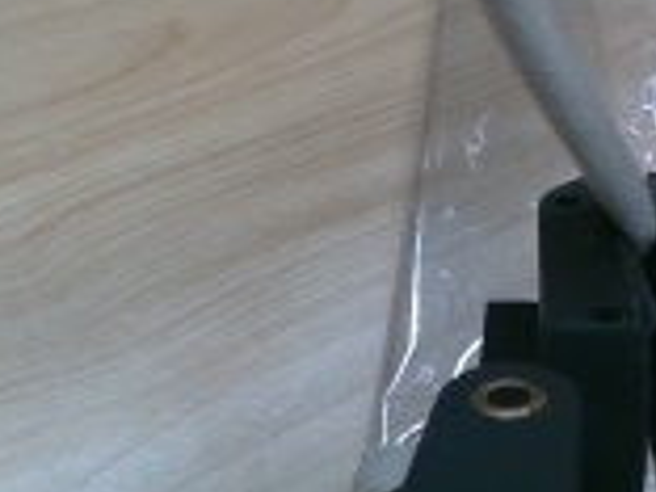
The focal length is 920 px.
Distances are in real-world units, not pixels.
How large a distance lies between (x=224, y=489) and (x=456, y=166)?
0.119m

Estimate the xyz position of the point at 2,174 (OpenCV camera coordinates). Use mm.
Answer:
(-69, -16, 221)

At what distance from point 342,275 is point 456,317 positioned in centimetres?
3.0

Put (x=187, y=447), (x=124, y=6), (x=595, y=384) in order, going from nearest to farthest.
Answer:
(x=595, y=384) < (x=187, y=447) < (x=124, y=6)

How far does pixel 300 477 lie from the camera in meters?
0.192

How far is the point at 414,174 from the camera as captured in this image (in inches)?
10.16

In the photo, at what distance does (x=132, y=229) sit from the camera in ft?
0.723

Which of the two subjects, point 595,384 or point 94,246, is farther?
point 94,246

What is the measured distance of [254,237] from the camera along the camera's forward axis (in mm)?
229

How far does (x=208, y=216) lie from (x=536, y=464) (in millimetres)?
171

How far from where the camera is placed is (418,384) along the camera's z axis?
0.703ft

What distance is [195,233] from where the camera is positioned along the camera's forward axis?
0.225 meters

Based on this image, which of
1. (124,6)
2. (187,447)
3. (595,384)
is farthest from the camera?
(124,6)

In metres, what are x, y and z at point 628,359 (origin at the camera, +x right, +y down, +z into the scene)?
(0.026, 0.010, 0.077)

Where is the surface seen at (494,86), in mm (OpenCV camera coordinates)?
(55, -53, 296)

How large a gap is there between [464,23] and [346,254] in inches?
4.80

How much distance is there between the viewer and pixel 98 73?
24.9 cm

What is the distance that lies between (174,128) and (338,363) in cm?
7.7

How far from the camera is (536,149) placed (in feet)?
0.919

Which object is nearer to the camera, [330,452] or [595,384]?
[595,384]

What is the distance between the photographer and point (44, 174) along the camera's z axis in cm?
22.4

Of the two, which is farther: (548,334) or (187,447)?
(187,447)

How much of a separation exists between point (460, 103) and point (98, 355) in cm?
13.9
